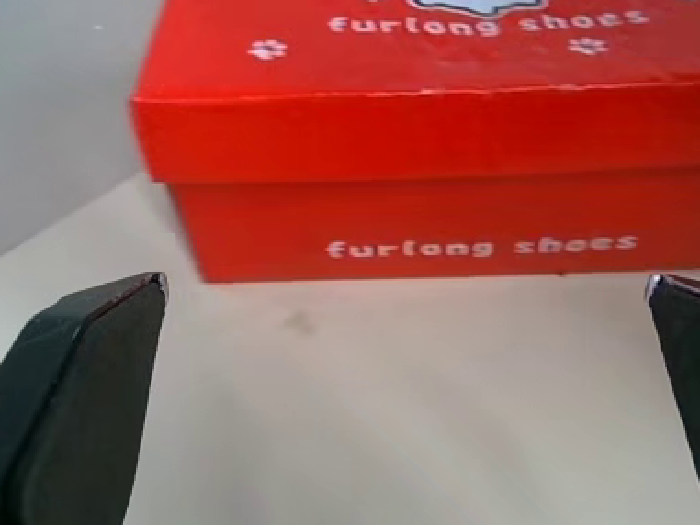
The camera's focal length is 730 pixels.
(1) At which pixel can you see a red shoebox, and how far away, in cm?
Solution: column 498, row 43, 21.0 centimeters
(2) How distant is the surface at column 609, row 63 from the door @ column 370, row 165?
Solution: no door visible
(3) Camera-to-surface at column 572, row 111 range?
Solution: 19.8 centimeters
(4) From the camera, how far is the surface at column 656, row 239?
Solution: 23.8 centimeters
